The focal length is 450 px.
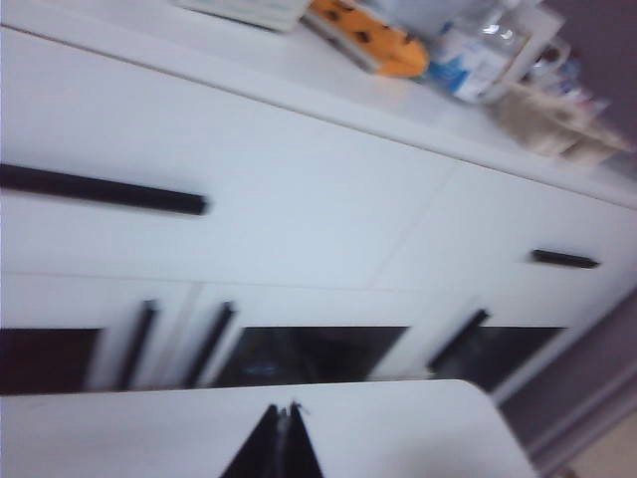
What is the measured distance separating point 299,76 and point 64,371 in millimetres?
373

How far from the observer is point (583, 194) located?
56.4 cm

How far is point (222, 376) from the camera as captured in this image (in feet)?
1.856

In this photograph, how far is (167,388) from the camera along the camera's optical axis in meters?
0.538

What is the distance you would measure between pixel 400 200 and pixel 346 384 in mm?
260

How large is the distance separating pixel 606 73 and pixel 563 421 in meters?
0.716

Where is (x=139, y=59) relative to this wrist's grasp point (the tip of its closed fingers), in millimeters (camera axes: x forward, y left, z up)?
(187, 107, 150)

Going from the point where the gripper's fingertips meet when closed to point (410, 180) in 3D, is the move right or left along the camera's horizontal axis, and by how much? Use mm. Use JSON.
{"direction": "right", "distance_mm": 90}

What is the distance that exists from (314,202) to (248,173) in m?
0.072

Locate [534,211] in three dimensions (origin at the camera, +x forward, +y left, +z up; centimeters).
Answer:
(55.1, -25.2, 3.5)

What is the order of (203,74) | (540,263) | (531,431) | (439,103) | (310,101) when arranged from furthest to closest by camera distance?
(531,431) > (540,263) > (439,103) > (310,101) > (203,74)

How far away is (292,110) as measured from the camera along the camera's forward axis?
34.3 centimetres

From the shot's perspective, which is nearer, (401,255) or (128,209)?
(128,209)

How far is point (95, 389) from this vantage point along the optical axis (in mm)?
491

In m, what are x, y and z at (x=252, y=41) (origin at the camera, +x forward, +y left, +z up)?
(0.360, 0.059, 0.158)

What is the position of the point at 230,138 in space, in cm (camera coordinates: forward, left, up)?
(33.9, 7.3, 7.6)

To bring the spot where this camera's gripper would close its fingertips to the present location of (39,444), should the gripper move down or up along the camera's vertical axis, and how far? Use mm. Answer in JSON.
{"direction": "down", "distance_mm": 132}

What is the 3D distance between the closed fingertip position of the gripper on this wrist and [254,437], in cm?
1.2

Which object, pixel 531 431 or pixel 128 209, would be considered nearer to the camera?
pixel 128 209

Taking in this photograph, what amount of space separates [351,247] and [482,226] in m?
0.168

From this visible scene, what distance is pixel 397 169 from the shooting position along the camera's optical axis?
42.2 cm

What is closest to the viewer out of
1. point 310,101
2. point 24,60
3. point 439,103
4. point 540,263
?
point 24,60

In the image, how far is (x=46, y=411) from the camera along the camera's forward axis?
1.305 ft

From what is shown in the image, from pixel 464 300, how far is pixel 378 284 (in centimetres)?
17.1

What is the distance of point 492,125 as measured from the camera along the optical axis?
1.714 feet

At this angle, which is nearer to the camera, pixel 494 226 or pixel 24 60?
pixel 24 60

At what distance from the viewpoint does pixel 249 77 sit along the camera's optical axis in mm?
314
